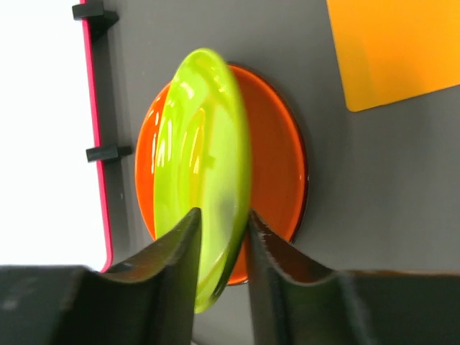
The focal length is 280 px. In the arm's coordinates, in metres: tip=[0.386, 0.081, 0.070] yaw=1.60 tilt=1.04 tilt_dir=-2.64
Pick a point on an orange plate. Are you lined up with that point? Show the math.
Orange plate: pixel (280, 174)
Spot straight below the gripper: (272, 205)
Offset right in the picture: about 0.018 m
Offset up in the picture: about 0.020 m
Picture right, in the arm's axes = (cos(yaw), sin(yaw)) = (cos(1.60), sin(1.60)) = (-0.029, 1.000)
Picture up, in the arm's axes = (-sin(yaw), cos(yaw)) = (-1.000, -0.029)
Move = offset right * picture right + offset up * picture up = 0.018 * (-0.029, 1.000) + 0.020 * (-1.000, -0.029) = (-0.021, 0.017) m
Goal = tip + move = (0.386, 0.081) + (-0.021, 0.017) = (0.365, 0.098) m
Distance to move = sqrt((-0.021)^2 + 0.017^2) = 0.027 m
Lined up (within 0.02 m)? 0.027 >= 0.02, so no
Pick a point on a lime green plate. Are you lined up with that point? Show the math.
Lime green plate: pixel (203, 149)
Spot straight below the gripper: (272, 205)
Offset right in the picture: about -0.028 m
Offset up in the picture: about 0.036 m
Picture right, in the arm's axes = (cos(yaw), sin(yaw)) = (cos(1.60), sin(1.60)) = (-0.029, 1.000)
Picture up, in the arm's axes = (-sin(yaw), cos(yaw)) = (-1.000, -0.029)
Move = offset right * picture right + offset up * picture up = -0.028 * (-0.029, 1.000) + 0.036 * (-1.000, -0.029) = (-0.035, -0.029) m
Goal = tip + move = (0.386, 0.081) + (-0.035, -0.029) = (0.351, 0.052) m
Distance to move = sqrt((-0.035)^2 + (-0.029)^2) = 0.045 m
Lined up (within 0.02 m)? 0.045 >= 0.02, so no
